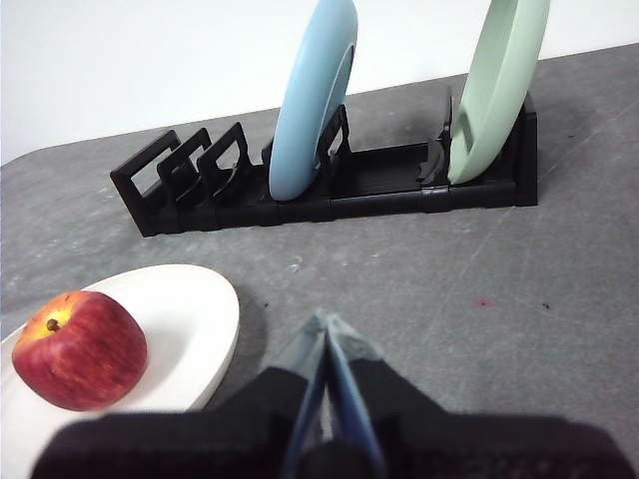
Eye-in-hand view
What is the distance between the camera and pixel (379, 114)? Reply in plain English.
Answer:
Relative to the camera, pixel (379, 114) sits at a depth of 25.0 inches.
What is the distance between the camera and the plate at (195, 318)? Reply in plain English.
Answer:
Relative to the camera, the plate at (195, 318) sits at a depth of 13.8 inches.
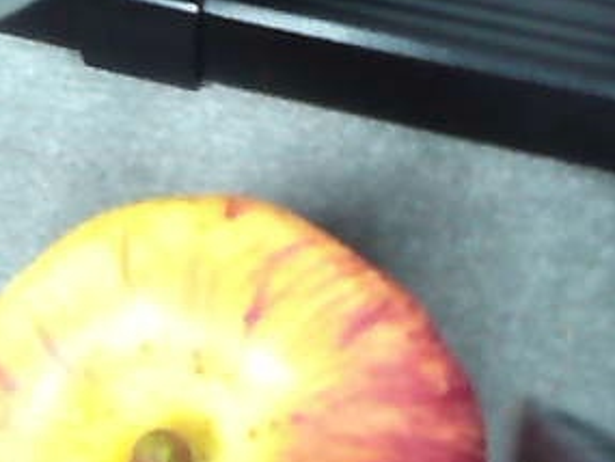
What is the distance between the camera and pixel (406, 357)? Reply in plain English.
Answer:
Relative to the camera, pixel (406, 357) sits at a depth of 4.3 inches.
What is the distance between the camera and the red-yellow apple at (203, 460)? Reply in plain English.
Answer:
Relative to the camera, the red-yellow apple at (203, 460) sits at a depth of 4.1 inches.
